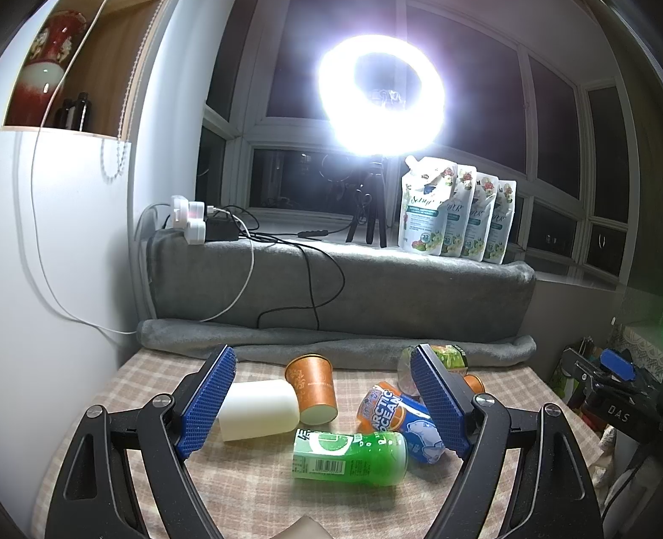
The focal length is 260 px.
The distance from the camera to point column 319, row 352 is 419mm.
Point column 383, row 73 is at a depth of 467mm.
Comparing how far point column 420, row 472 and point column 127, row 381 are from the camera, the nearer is point column 420, row 472.
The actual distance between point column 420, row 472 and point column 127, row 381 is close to 437mm.
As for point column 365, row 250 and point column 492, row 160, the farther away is point column 492, row 160.
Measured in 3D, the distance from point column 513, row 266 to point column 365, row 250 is 357mm.
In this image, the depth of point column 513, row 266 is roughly 487mm.
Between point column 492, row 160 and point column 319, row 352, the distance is 1351mm.
